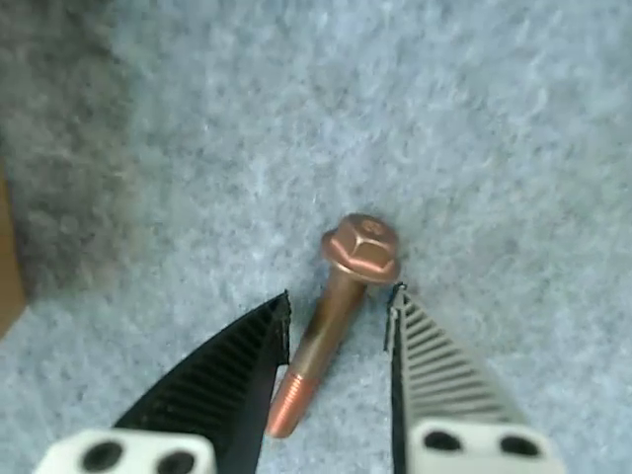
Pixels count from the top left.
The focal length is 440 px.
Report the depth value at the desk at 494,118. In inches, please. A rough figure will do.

Close to 4 inches.

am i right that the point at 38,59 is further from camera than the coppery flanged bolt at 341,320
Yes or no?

no

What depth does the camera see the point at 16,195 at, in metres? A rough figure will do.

I'd estimate 0.10 metres.

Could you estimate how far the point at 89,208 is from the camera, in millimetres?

107 millimetres from the camera.

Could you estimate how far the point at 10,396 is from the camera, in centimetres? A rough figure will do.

13 centimetres from the camera.

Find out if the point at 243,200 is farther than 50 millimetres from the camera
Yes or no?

yes

